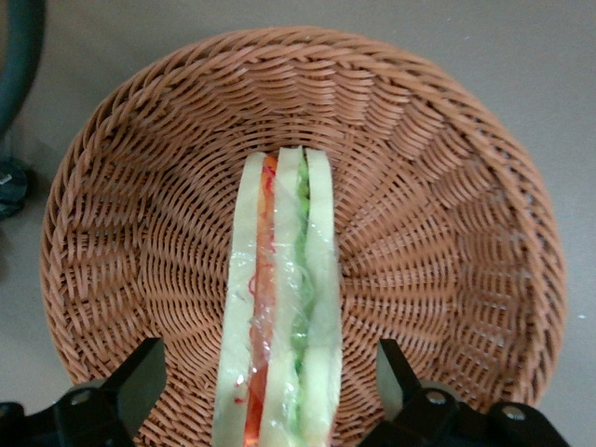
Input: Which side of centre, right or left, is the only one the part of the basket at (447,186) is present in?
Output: right
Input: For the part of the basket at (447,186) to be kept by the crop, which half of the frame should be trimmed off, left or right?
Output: left
